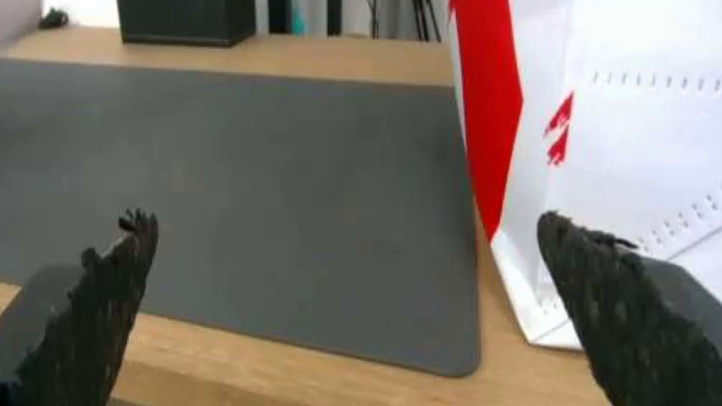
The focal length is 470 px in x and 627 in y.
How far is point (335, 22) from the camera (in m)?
1.496
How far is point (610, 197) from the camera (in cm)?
21.5
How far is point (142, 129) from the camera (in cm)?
47.9
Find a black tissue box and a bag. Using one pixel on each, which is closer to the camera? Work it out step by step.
Black tissue box: pixel (172, 2), depth: about 75.5 cm
Bag: pixel (608, 23), depth: about 19.7 cm
Comparison: 19.7 < 75.5
Closer: bag
